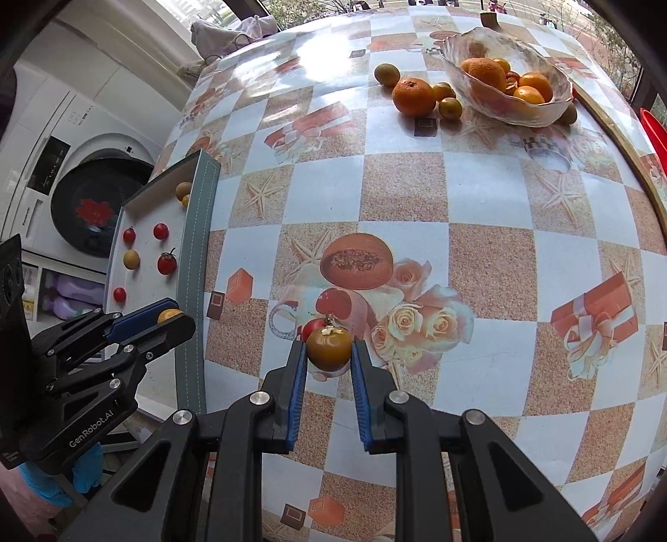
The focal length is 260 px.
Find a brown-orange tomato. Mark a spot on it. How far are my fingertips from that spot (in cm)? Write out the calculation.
Where the fingertips would meet: at (329, 355), depth ~ 12.9 cm
Brown-orange tomato: at (329, 348), depth ~ 11.3 cm
Forward = object depth - fingertip depth = 11.3 - 12.9 = -1.6 cm
Right of the fingertips ~ 0.0 cm
Down from the fingertips ~ -0.8 cm
Distance = sqrt(forward**2 + right**2 + down**2) = sqrt((-1.6)**2 + 0.0**2 + (-0.8)**2) = 1.8 cm
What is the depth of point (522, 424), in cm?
11.3
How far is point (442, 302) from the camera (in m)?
0.152
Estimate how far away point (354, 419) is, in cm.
15.7
